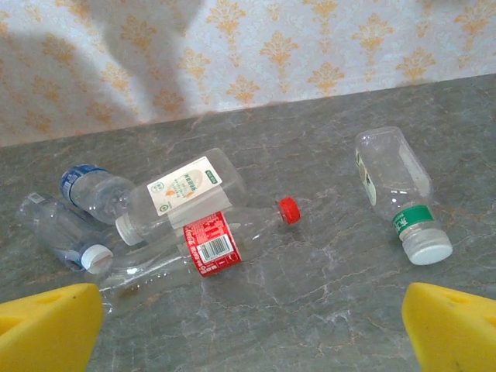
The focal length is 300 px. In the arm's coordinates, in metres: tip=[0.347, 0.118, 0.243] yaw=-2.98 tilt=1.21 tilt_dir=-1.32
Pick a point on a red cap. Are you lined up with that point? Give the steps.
Red cap: pixel (289, 211)
Spot straight below the gripper: below the image
Gap right in the image ~ 0.003 m
Gap up in the image ~ 0.169 m
Image right, in the arm's axes = (cos(yaw), sin(yaw)) = (cos(-2.98), sin(-2.98)) = (-0.987, -0.161)
Image up, in the arm's axes = (-sin(yaw), cos(yaw)) = (0.161, -0.987)
Move = gap right * image right + gap up * image up = 0.003 * (-0.987, -0.161) + 0.169 * (0.161, -0.987) = (0.024, -0.167) m
Target = tip + move = (0.347, 0.118) + (0.024, -0.167) = (0.371, -0.049) m
Length of the move = sqrt(0.024**2 + (-0.167)**2) = 0.169 m
Lined up (within 0.02 m)? 0.169 >= 0.02, so no
